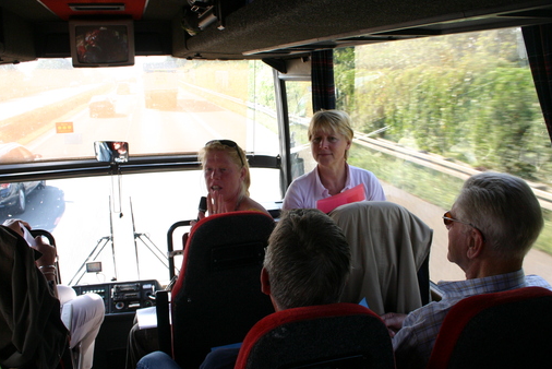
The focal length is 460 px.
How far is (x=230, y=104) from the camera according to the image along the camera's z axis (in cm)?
517

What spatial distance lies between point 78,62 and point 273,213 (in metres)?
2.13

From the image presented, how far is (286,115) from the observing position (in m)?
5.18

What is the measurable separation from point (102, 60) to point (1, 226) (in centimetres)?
226

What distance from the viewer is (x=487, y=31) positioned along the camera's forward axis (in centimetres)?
210

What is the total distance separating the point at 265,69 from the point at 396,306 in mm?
3575

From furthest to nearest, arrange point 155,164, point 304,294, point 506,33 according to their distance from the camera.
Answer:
1. point 155,164
2. point 506,33
3. point 304,294

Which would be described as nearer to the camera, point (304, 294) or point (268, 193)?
point (304, 294)

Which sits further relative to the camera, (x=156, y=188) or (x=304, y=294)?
(x=156, y=188)

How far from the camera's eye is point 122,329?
344cm

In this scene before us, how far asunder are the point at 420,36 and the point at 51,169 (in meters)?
4.02

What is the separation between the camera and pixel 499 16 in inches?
65.1

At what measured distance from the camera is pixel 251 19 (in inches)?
87.3

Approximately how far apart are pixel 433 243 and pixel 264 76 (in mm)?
2934

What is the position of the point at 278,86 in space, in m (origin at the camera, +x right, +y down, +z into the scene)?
(0.03, -1.09, 5.12)

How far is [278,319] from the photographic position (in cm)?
97

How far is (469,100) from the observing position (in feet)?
7.71

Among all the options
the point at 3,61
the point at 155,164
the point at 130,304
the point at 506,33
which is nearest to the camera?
the point at 506,33

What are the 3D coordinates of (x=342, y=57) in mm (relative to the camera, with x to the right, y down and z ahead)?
(549, -1057, 3784)

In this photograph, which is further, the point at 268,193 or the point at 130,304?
the point at 268,193

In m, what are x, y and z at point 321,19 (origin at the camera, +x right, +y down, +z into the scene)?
(0.18, -0.67, 1.85)

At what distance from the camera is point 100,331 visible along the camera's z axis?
3.41 meters

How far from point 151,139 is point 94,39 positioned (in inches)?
53.3
